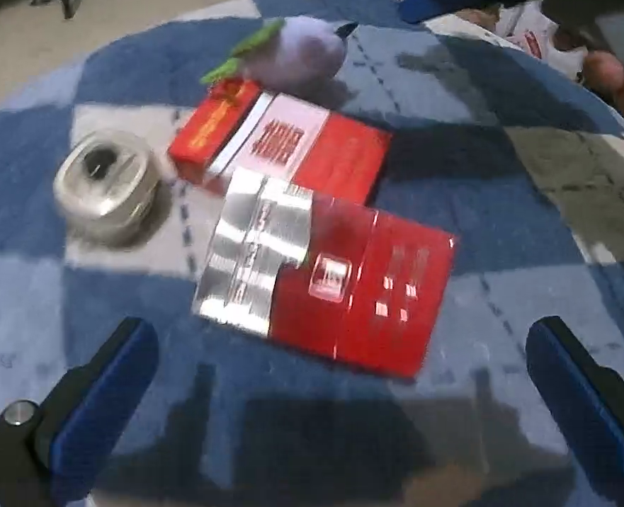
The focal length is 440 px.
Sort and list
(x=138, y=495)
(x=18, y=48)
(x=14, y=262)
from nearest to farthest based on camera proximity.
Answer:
(x=138, y=495), (x=14, y=262), (x=18, y=48)

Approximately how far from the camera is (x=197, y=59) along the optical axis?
0.788 feet

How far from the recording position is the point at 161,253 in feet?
0.582

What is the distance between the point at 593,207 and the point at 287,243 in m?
0.183

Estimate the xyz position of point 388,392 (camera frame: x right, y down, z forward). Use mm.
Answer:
(28, 53, 158)

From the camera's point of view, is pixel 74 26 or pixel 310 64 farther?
pixel 74 26

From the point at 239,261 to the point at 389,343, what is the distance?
0.194ft

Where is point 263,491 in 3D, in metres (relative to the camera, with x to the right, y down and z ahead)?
(-0.017, 0.083, 0.134)

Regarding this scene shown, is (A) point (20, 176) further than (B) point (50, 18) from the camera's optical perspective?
No

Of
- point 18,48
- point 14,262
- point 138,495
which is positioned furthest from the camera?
point 18,48

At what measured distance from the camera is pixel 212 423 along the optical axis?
5.71 inches

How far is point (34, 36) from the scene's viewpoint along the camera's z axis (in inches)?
40.81

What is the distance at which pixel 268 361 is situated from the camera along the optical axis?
6.31 inches

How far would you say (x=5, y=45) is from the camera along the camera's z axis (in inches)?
39.56

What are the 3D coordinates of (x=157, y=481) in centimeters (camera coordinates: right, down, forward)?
(-5.4, 8.1, 13.1)

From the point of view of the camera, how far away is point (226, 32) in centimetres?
25.9

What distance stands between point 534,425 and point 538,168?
0.146m

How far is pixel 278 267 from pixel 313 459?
0.228 ft

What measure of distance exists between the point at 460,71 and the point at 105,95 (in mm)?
227

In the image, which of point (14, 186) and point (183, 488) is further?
point (14, 186)

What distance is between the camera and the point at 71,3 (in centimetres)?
108.6

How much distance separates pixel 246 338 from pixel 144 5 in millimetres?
1400

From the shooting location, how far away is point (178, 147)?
17.8 cm
